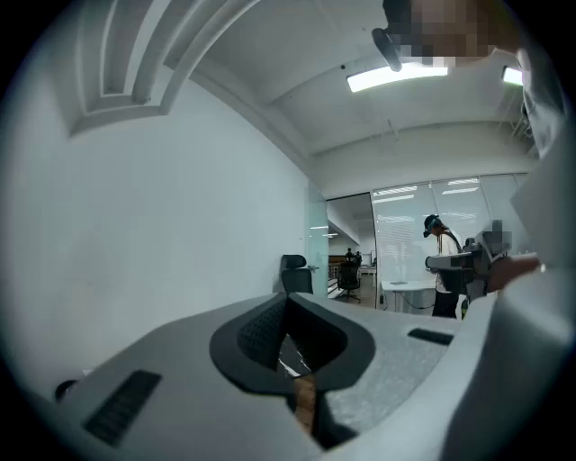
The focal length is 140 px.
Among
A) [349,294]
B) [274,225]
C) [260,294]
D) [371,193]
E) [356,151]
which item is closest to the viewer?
[260,294]

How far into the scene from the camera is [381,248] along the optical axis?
207.4cm

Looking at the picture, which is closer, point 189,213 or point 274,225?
point 189,213

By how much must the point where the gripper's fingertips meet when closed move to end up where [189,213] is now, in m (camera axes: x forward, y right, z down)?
(0.659, -0.640, -0.148)

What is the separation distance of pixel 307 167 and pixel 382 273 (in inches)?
99.76

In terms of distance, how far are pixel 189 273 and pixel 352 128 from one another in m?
3.401

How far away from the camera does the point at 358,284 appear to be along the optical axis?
335.5 centimetres

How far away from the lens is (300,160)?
8.449ft

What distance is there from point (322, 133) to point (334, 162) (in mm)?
700

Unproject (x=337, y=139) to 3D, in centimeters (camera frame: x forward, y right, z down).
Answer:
(247.3, 106.8, -188.6)

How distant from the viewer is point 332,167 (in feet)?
9.414

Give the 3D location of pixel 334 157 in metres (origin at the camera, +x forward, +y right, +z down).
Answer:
(2.893, 1.106, -1.678)

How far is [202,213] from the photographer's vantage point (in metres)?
0.843

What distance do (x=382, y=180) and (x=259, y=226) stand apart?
2462 millimetres

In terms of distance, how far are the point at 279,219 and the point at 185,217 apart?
0.981 meters

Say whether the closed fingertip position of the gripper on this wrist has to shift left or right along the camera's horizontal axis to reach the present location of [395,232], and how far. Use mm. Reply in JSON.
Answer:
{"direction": "right", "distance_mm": 1863}

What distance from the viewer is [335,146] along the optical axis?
2.601 meters

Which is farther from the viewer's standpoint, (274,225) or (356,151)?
(356,151)

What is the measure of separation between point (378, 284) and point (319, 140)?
3.097 metres

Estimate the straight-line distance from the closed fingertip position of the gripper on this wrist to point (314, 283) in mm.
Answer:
2126

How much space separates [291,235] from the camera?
172.3 cm

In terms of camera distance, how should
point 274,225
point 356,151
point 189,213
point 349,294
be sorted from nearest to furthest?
point 189,213 < point 274,225 < point 356,151 < point 349,294

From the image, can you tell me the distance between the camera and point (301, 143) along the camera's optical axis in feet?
8.457

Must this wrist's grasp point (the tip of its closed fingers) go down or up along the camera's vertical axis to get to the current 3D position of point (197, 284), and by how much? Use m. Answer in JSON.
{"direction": "down", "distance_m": 0.312}

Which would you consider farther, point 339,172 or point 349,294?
point 349,294

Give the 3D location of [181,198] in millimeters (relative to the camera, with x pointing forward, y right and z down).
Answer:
(727, -671, -190)

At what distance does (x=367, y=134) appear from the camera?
7.203ft
